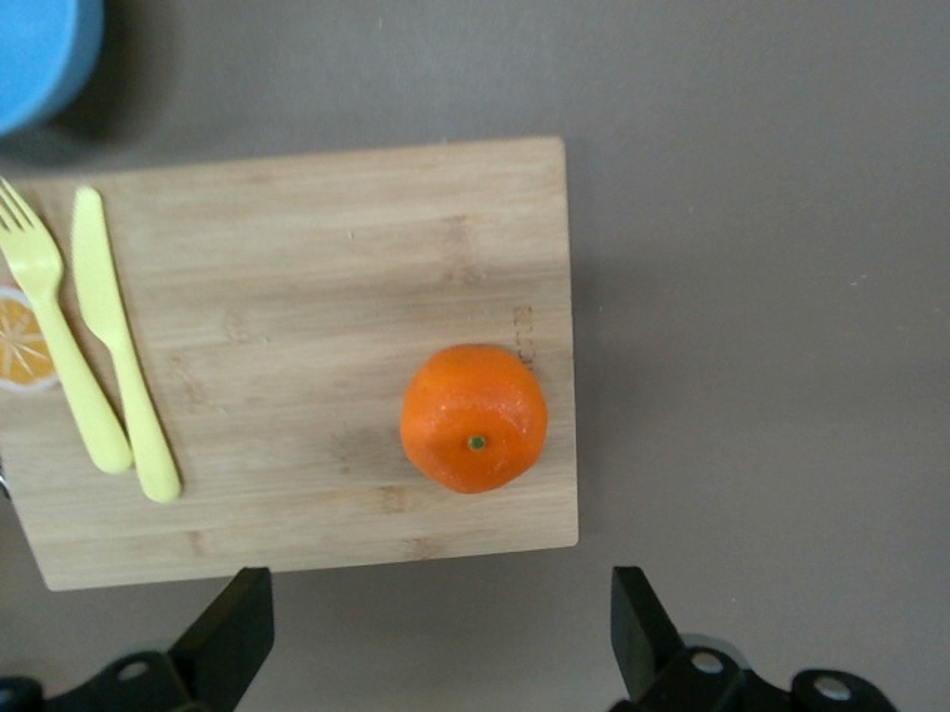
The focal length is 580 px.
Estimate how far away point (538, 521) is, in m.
0.349
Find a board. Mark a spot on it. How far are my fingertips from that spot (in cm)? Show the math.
Where the fingertips would meet: at (443, 579), depth: about 16.4 cm
Board: at (296, 266), depth: about 29.5 cm
Forward = object depth - fingertip depth = 29.5 - 16.4 = 13.1 cm
Right of the fingertips: about -8.4 cm
Down from the fingertips: about -11.2 cm
Straight-line distance = sqrt(forward^2 + right^2 + down^2) = sqrt(13.1^2 + (-8.4)^2 + (-11.2)^2) = 19.2 cm
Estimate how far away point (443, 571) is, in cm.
37.0
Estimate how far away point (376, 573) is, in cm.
36.8
